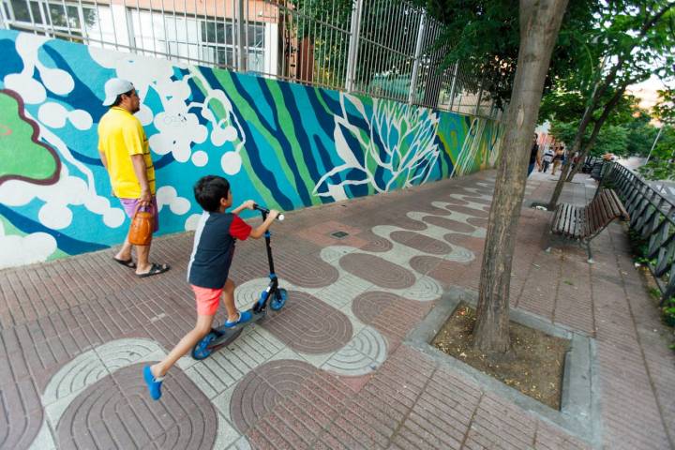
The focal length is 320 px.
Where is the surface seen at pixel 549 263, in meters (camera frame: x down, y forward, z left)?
(0.60, 4.86, -3.27)

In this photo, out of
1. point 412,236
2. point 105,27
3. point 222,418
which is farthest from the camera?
point 412,236

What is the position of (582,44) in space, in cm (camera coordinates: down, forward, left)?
(-196, 342, -266)

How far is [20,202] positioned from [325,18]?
5483 millimetres

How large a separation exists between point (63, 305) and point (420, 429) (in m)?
3.23

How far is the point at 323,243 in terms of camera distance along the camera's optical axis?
15.8 feet

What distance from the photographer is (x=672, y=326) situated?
3475 millimetres

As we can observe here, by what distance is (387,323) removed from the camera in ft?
9.98

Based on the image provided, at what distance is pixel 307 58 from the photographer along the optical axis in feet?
18.9

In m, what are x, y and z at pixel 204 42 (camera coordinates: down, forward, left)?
(-2.50, 4.31, 1.82)

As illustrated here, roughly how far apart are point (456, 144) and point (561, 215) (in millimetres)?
6603

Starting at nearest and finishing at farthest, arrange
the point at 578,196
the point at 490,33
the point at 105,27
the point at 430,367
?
the point at 430,367 < the point at 105,27 < the point at 490,33 < the point at 578,196

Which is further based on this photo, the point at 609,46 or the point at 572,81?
the point at 572,81

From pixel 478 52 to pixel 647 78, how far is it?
15.7ft

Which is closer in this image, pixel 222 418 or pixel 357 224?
pixel 222 418

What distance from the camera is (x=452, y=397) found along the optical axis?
2.29 metres

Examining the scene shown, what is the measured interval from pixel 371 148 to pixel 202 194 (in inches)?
234

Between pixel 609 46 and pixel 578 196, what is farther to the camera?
pixel 578 196

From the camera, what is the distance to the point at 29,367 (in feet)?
7.30

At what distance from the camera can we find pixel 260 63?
16.3 feet

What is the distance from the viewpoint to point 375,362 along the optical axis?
2.54m

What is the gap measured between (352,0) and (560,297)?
6.36 meters

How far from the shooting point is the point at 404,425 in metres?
2.05
